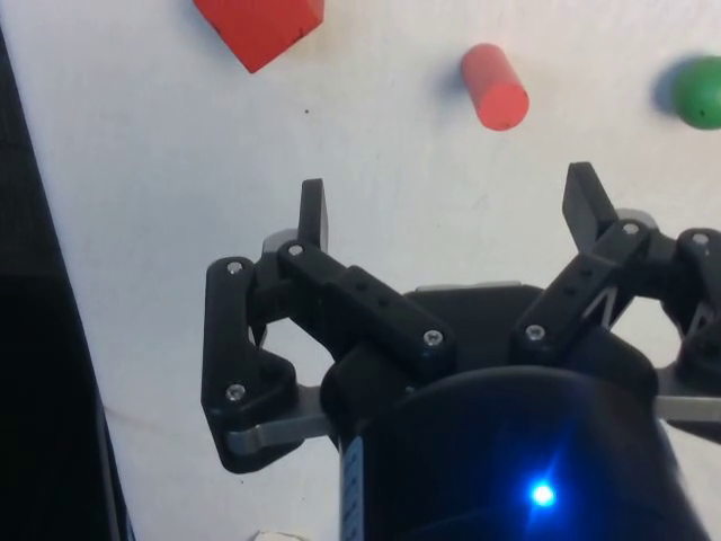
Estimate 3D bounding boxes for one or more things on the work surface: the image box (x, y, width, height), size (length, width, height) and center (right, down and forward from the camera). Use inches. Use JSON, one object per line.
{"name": "red cylinder", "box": [462, 44, 67, 87], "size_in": [1.2, 1.1, 2.4], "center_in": [3.0, -4.3, 15.8]}

